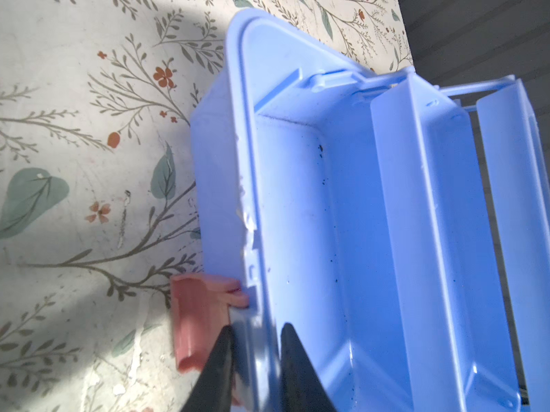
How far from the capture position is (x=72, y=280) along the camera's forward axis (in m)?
0.102

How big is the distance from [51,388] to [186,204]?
0.324 ft

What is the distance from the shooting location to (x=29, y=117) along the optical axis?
0.321ft

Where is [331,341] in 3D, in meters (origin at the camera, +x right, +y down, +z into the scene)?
(0.044, 0.101, 0.190)

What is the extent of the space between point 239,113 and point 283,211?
0.096 metres

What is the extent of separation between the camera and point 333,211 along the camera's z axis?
0.207 meters

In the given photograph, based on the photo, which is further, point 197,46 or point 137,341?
point 197,46

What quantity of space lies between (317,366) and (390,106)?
0.174m

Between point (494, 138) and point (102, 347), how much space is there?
255mm

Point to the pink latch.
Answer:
[198,318]

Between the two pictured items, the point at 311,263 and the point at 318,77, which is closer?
the point at 318,77

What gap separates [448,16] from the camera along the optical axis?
0.459 meters

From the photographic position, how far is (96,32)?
119mm

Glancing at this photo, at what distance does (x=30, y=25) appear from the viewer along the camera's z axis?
10.2 cm

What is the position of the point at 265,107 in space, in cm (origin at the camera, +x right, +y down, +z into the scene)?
(-0.7, -6.3, 15.8)

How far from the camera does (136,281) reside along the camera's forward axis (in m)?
0.119

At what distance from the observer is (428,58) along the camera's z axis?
1.624ft
